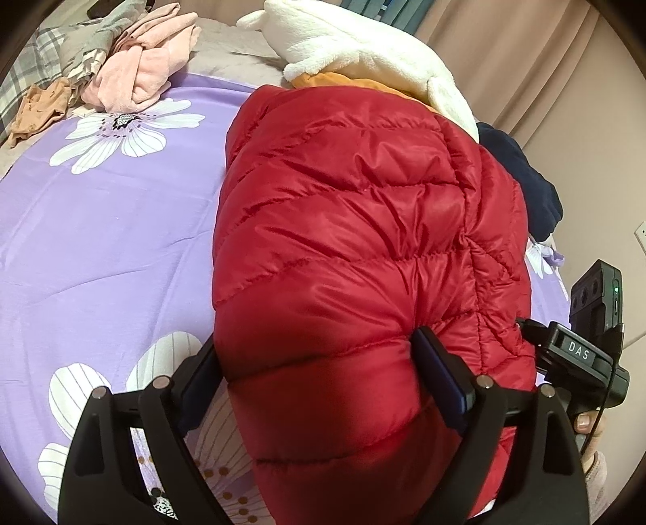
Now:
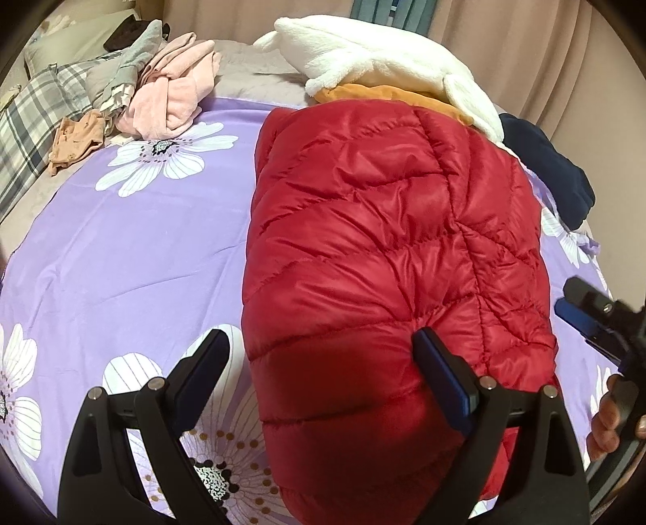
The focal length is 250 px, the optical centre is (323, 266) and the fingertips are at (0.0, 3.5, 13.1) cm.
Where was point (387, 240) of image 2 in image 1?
[402, 249]
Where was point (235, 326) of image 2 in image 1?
[193, 334]
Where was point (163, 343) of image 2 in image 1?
[112, 351]
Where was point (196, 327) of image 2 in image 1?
[148, 333]
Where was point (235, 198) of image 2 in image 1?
[196, 182]
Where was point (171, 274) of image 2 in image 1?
[119, 267]
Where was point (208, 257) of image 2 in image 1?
[162, 250]
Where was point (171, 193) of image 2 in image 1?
[126, 173]
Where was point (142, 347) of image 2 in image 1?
[89, 355]
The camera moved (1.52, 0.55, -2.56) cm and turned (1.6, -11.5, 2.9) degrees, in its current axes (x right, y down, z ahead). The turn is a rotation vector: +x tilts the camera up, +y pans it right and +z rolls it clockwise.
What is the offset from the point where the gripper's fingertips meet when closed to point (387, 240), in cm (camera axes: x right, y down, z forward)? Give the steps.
In image 1: (402, 249)
Lens distortion: small
With the camera's turn undone = (402, 249) rotated by (-1.6, 11.5, -2.9) degrees = (461, 249)
Shift in x = 461 − 387 = 74 px
Pixels from centre = 461 − 323 = 138 px
Depth = (focal length × move right − pixels from centre × move ahead) / shift = (250 × 1.52 − 138 × (-2.56)) / 74 = (380 − (-353.28)) / 74 = 733.28 / 74 = 9.9 cm
Right of the camera = (x − centre x) × depth / focal length = (387 − 323) × 9.9 / 250 = 2.5 cm
Down from the camera = (y − centre y) × depth / focal length = (240 − 266) × 9.9 / 250 = -1.0 cm
Offset = (right, down, depth) − fingertips = (2.5, -1.0, 9.9) − (0.0, 3.5, 13.1) = (2.5, -4.5, -3.2) cm
If I closed now, would that point be between the fingertips? no
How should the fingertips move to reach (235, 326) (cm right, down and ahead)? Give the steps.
In image 1: (193, 334)
Lens distortion: too large to triangulate
Depth ≈ 18.3 cm
Right of the camera ≈ -6.9 cm
Down from the camera ≈ 4.7 cm
Offset = (right, down, depth) − fingertips = (-6.9, 4.7, 18.3) − (0.0, 3.5, 13.1) = (-6.9, 1.2, 5.2) cm
If I closed now, would that point be between the fingertips? no
